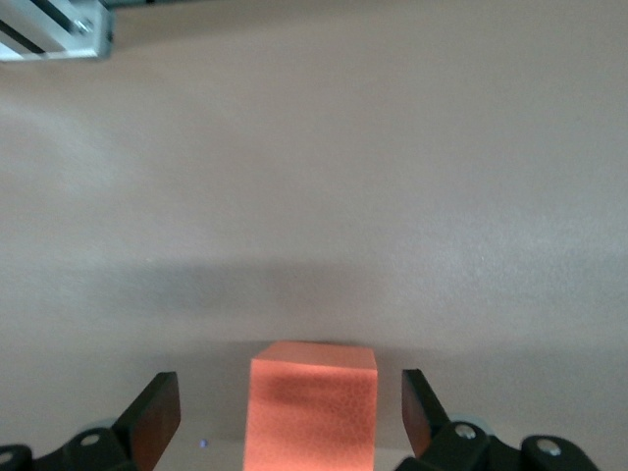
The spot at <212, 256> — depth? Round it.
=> Approximately 10 in
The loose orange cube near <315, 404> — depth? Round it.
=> Approximately 7 in
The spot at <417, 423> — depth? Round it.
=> Approximately 5 in
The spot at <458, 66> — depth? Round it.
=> Approximately 10 in
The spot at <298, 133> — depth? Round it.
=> Approximately 10 in
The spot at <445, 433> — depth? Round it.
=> Approximately 4 in
